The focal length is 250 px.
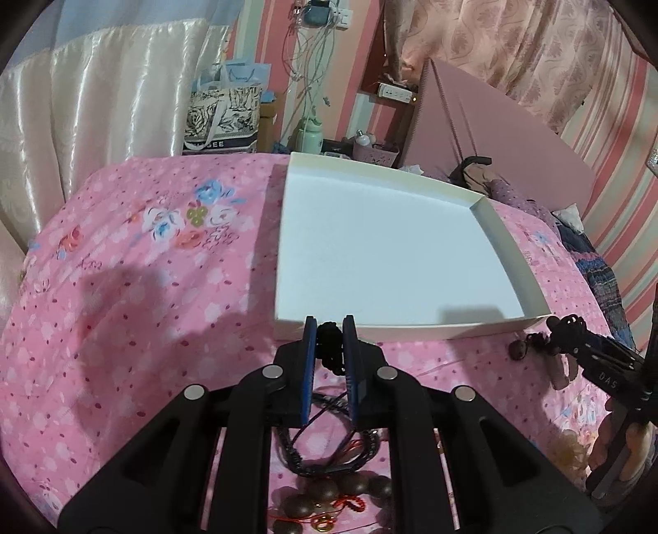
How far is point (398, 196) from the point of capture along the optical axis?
35.2cm

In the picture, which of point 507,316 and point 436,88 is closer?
point 507,316

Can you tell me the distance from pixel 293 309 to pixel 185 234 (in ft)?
0.431

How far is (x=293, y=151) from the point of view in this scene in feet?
3.378

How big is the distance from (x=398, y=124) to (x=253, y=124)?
71.2 cm

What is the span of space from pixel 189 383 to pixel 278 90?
3.502 feet

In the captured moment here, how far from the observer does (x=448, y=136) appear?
3.069ft

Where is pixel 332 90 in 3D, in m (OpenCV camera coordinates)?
(0.016, -0.708, 0.881)

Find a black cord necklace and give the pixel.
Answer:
(331, 349)

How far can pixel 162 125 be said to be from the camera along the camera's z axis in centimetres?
37.8

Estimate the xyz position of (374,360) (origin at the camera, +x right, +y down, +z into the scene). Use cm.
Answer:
(1.6, 3.5, 8.4)

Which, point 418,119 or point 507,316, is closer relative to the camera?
point 507,316

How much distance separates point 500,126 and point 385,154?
0.648 m

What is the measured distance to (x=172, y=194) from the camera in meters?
0.253

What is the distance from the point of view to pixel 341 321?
0.208 meters

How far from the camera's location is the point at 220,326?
0.590 feet

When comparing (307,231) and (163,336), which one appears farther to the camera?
(307,231)

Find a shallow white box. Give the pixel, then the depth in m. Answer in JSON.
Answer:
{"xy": [391, 329], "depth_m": 0.180}

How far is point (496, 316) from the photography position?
9.71 inches
